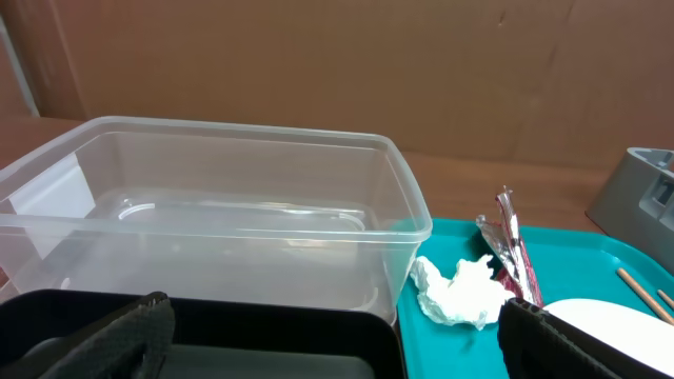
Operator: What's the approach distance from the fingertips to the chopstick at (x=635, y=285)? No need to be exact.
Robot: 20 cm
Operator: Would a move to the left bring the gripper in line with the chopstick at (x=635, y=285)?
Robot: no
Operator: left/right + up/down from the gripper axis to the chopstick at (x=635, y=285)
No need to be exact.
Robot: 31 cm to the right; 17 cm down
